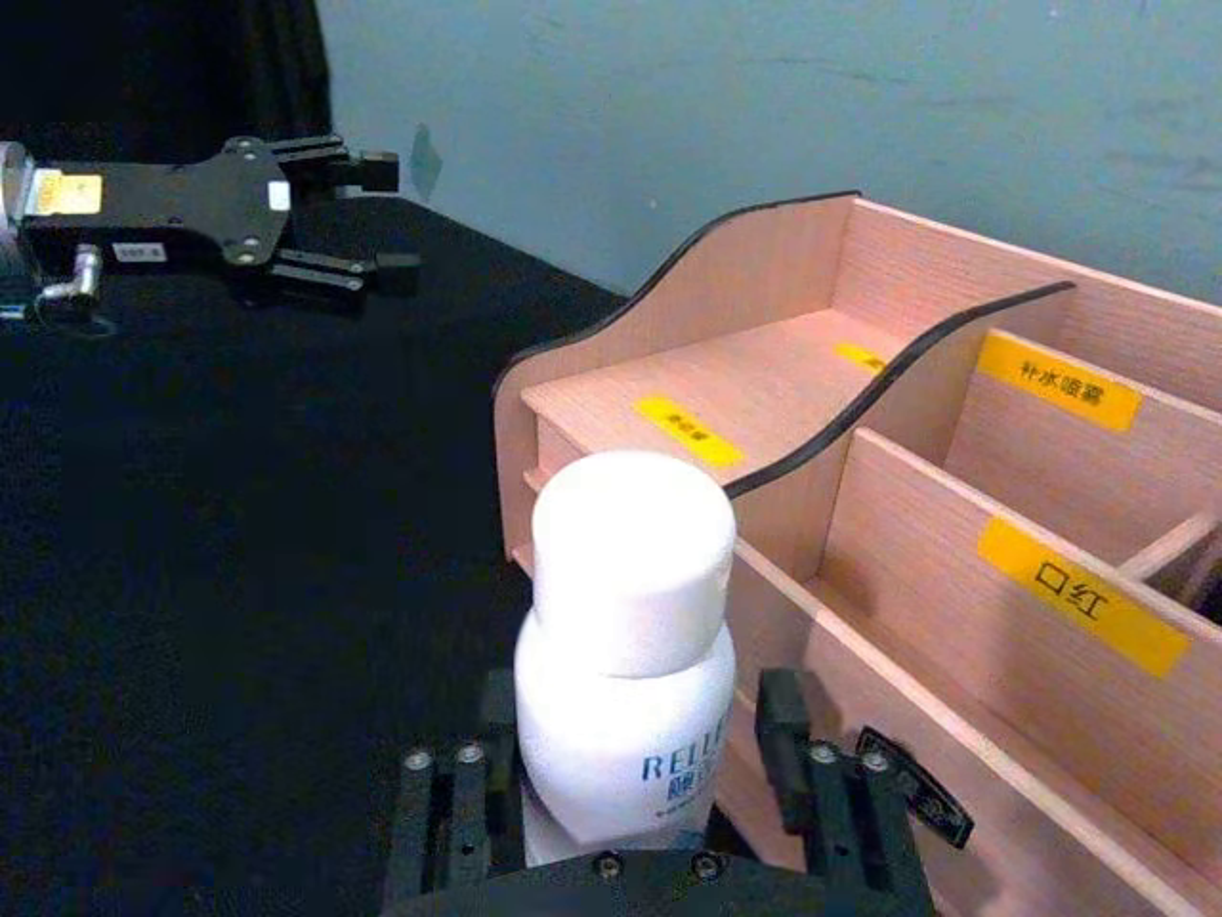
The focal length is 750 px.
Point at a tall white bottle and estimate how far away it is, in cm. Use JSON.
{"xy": [625, 650], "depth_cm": 12.5}
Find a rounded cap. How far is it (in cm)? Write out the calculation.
Pixel: (634, 526)
Edge pixels: (535, 563), (730, 563)
Apparent span = 730 − 535 = 195 px
Physical span ≈ 3.3 cm
Distance = focal length × physical span / apparent span = 750 × 3.3 / 195 = 12.7 cm
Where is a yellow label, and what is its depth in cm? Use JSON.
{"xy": [1096, 606], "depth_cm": 18.1}
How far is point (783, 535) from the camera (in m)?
0.239
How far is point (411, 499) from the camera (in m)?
0.371
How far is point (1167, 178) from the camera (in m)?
0.309
